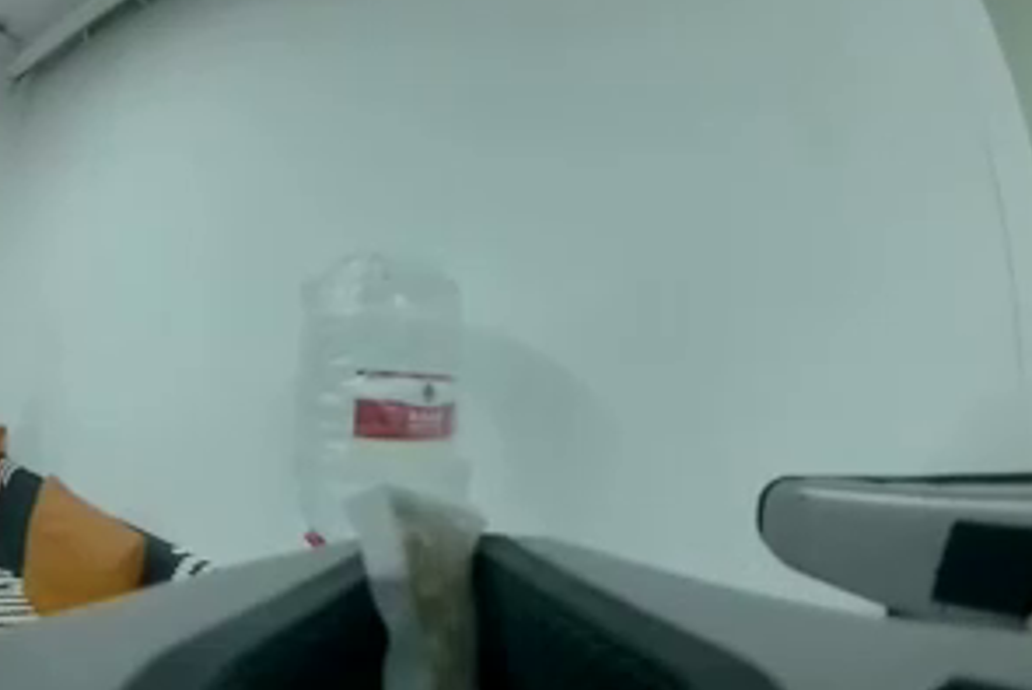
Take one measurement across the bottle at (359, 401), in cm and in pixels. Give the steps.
True size ~ 24.2 cm
Opposite edges: (299, 401), (456, 401)
Size in the image = 456 - 299 = 157 px
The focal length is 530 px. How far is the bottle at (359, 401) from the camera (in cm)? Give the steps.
Distance = focal length * true size / size in the image = 530 * 24.2 / 157 = 81.7 cm
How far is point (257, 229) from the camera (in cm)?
133.6
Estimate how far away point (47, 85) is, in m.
2.393
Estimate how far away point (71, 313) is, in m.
1.702
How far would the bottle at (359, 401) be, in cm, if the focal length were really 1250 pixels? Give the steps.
Distance = focal length * true size / size in the image = 1250 * 24.2 / 157 = 192.7 cm
